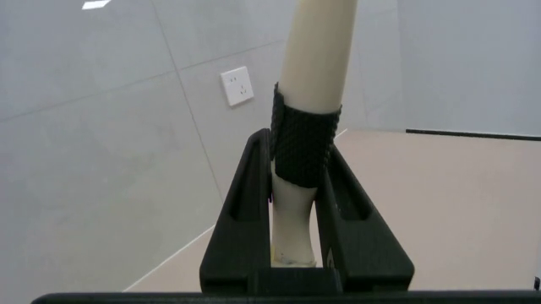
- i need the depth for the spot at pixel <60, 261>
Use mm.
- The camera is 500 mm from the spot at pixel <60, 261>.
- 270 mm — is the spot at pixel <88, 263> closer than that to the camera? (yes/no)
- no
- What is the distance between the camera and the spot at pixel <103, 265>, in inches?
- Somewhere near 21.7 in.
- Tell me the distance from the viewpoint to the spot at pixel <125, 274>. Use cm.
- 58.6 cm from the camera.
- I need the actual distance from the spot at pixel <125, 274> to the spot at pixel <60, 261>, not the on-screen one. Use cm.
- Straight line: 12.7 cm.
